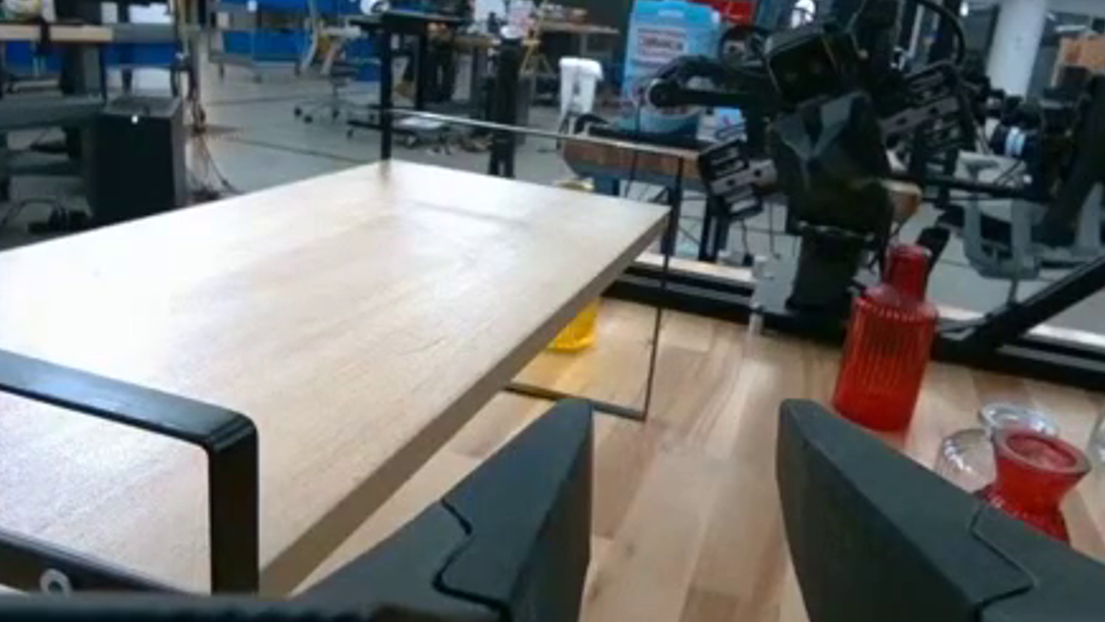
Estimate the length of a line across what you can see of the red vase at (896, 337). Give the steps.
Real size ~ 5.7 cm
Opposite edges: (848, 327), (930, 345)
Size in pixels = sqrt((930 - 848)**2 + (345 - 327)**2) = 84 px
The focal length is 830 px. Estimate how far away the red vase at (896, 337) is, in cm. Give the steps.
Depth = focal length * real size / size in pixels = 830 * 5.7 / 84 = 56.3 cm
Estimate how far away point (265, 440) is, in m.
0.197
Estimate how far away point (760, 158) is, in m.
0.592
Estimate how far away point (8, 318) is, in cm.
24.5
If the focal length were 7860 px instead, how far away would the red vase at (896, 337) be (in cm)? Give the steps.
Depth = focal length * real size / size in pixels = 7860 * 5.7 / 84 = 533.4 cm
